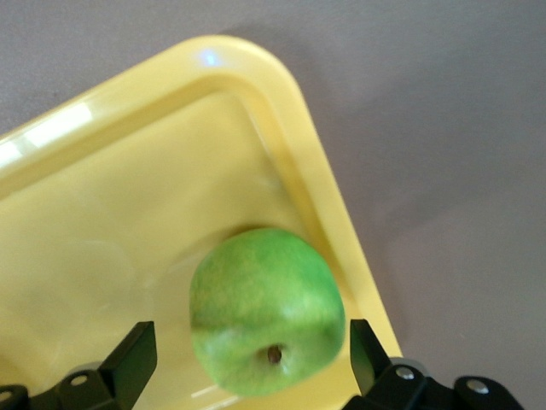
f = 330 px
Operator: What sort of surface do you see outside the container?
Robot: A plain grey surface.
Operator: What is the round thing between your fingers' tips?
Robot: It's a green apple.
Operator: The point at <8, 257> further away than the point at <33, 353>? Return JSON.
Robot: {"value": false}
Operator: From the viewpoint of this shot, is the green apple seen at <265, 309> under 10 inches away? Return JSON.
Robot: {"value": true}
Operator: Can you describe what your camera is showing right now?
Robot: A green apple sits in a yellow tray on a plain grey surface, with two black gripper fingers at the bottom of the view.
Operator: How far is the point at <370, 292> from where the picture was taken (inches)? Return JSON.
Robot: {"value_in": 7.4}
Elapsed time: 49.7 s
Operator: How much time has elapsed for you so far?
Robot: 49.7 seconds.
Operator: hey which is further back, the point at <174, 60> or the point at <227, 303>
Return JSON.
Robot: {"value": "point at <227, 303>"}
